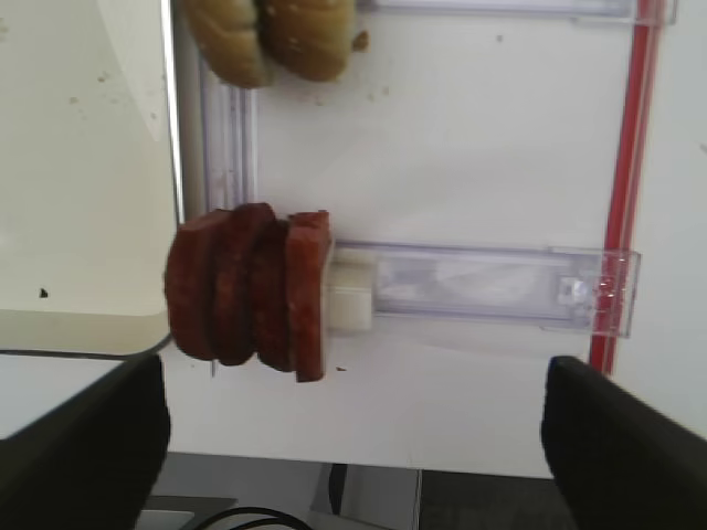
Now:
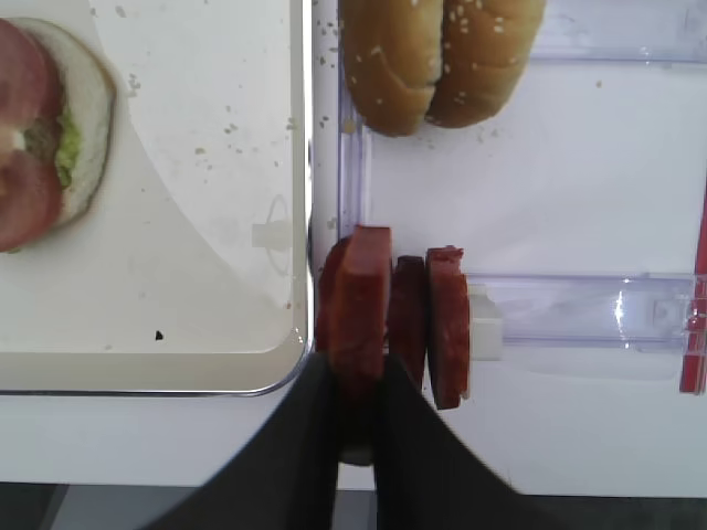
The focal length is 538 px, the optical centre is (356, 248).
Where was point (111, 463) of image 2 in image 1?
[3, 417]
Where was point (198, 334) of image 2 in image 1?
[81, 293]
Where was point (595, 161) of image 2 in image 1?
[496, 124]
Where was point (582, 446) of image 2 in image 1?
[479, 424]
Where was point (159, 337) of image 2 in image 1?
[44, 294]
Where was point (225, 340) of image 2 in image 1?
[110, 301]
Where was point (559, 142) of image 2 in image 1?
[457, 103]
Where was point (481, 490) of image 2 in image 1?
on the gripper
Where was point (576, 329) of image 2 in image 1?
[473, 303]
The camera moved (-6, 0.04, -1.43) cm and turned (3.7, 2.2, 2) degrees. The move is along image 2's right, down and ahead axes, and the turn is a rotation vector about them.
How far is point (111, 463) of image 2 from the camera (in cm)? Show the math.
In image 1: (3, 417)
Lens distortion: small
Corrected for the turn = (3, 417) rotated by (-3.7, -2.2, -2) degrees = (-29, 475)
Shift in x = -29 - 111 = -140 px
Pixels from centre = -29 - 356 = -385 px
Depth = (focal length * move right - pixels from centre * move ahead) / shift = (538 * (-6) - (-385) * (-1.43)) / (-140) = (-3228 - 550.55) / (-140) = -3778.55 / (-140) = 27.0 cm
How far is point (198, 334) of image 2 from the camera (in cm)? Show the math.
In image 1: (81, 293)
Lens distortion: small
Corrected for the turn = (81, 293) rotated by (-3.7, -2.2, -2) degrees = (54, 340)
Shift in x = 54 - 198 = -144 px
Pixels from centre = 54 - 356 = -302 px
Depth = (focal length * move right - pixels from centre * move ahead) / shift = (538 * (-6) - (-302) * (-1.43)) / (-144) = (-3228 - 431.86) / (-144) = -3659.86 / (-144) = 25.4 cm
